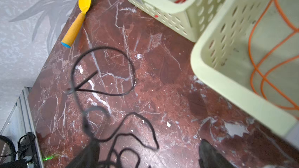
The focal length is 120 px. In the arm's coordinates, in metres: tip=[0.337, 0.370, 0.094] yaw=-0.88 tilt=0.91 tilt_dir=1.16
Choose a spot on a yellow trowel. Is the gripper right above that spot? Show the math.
Yellow trowel: at (82, 7)
Where the gripper would land: (176, 133)
Offset right in the picture ≈ -0.263 m
Offset up in the picture ≈ 0.324 m
Picture right, in the arm's axes = (cos(yaw), sin(yaw)) = (cos(-0.88), sin(-0.88)) = (0.637, -0.771)
Picture up, in the arm's axes = (-sin(yaw), cos(yaw)) = (0.771, 0.637)
Move = offset right · picture right + offset up · picture up = -0.263 · (0.637, -0.771) + 0.324 · (0.771, 0.637) = (0.082, 0.409) m
New position = tip + move = (0.337, 0.370) + (0.082, 0.409) = (0.419, 0.779) m
Distance to move = √(0.082² + 0.409²) = 0.417 m
Lined up (within 0.02 m)? 0.417 ≥ 0.02, so no
